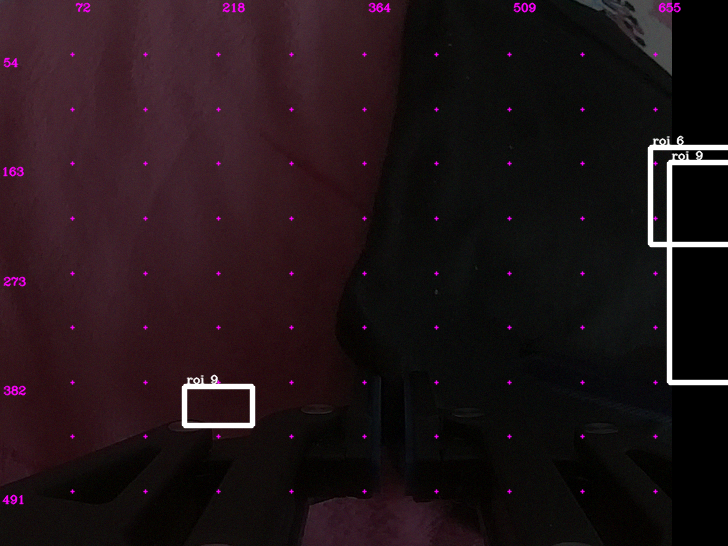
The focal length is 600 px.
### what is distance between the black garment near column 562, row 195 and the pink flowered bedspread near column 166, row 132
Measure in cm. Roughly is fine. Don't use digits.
Sixteen centimetres

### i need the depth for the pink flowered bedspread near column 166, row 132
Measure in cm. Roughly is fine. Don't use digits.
Eighteen centimetres

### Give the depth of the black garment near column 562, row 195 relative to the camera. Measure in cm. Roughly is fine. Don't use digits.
Twenty-five centimetres

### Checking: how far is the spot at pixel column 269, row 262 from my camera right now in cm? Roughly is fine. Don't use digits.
Eighteen centimetres

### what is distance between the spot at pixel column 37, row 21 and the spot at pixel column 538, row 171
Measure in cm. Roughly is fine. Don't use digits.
Twenty centimetres

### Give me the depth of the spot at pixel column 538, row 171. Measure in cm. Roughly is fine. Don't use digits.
Twenty-four centimetres

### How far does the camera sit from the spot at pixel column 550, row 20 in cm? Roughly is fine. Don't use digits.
Twenty-nine centimetres

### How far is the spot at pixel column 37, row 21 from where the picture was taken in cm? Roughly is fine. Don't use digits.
Seventeen centimetres

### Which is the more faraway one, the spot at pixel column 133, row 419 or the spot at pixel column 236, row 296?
The spot at pixel column 236, row 296

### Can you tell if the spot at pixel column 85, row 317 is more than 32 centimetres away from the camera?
No

